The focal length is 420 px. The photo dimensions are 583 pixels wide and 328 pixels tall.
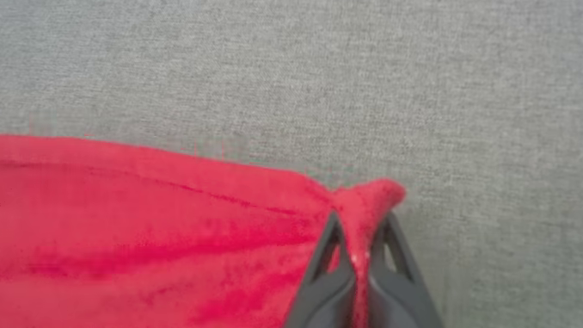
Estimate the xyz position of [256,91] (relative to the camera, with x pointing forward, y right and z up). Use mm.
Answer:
(185, -14, 30)

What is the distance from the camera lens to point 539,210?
0.13 metres

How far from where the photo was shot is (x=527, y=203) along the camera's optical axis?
5.25 inches

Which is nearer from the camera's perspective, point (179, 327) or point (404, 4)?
point (179, 327)

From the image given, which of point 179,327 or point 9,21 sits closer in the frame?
point 179,327

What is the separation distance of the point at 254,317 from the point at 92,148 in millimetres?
97

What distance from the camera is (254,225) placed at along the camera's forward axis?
15.4cm

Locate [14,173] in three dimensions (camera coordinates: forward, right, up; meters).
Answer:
(0.192, -0.115, -0.004)

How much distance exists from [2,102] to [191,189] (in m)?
0.13

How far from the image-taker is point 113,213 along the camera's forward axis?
0.17m

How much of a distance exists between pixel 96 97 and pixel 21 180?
4.8 cm

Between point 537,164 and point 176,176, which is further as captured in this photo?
point 176,176

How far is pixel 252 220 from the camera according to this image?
0.507 feet

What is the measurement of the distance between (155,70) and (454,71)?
134mm

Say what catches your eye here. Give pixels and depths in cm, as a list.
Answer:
- garment [25,302]: 17.1 cm

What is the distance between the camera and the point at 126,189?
0.17m

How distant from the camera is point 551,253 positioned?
125 millimetres

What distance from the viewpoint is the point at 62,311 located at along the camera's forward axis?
165 mm
